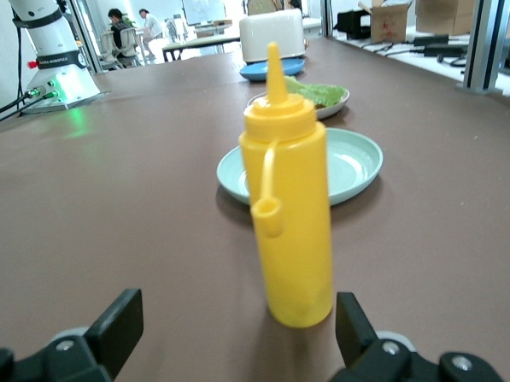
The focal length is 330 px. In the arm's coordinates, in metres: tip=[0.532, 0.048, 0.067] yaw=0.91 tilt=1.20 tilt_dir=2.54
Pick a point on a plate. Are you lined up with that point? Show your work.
Plate: pixel (354, 155)
Going straight down, the gripper lands at: (264, 381)
Error right in the picture ≈ 0.119 m
Error up in the picture ≈ 0.267 m
Picture right, in the arm's axes = (cos(yaw), sin(yaw)) = (cos(0.91), sin(0.91)) = (0.614, 0.790)
Picture up, in the arm's axes = (-sin(yaw), cos(yaw)) = (-0.790, 0.614)
Move = error right × picture right + error up × picture up = 0.119 × (0.614, 0.790) + 0.267 × (-0.790, 0.614) = (-0.138, 0.258) m
New position = tip + move = (0.532, 0.048) + (-0.138, 0.258) = (0.394, 0.306) m
Distance to move = √((-0.138)² + 0.258²) = 0.293 m
Lined up (within 0.02 m)? 0.293 ≥ 0.02, so no
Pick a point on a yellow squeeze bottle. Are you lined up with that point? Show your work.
Yellow squeeze bottle: pixel (284, 138)
Going straight down, the gripper lands at: (264, 381)
Error right in the picture ≈ 0.031 m
Error up in the picture ≈ 0.034 m
Picture right, in the arm's axes = (cos(yaw), sin(yaw)) = (cos(0.91), sin(0.91)) = (0.614, 0.790)
Picture up, in the arm's axes = (-sin(yaw), cos(yaw)) = (-0.790, 0.614)
Move = error right × picture right + error up × picture up = 0.031 × (0.614, 0.790) + 0.034 × (-0.790, 0.614) = (-0.008, 0.045) m
New position = tip + move = (0.532, 0.048) + (-0.008, 0.045) = (0.524, 0.093) m
Distance to move = √((-0.008)² + 0.045²) = 0.046 m
Lined up (within 0.02 m)? 0.046 ≥ 0.02, so no
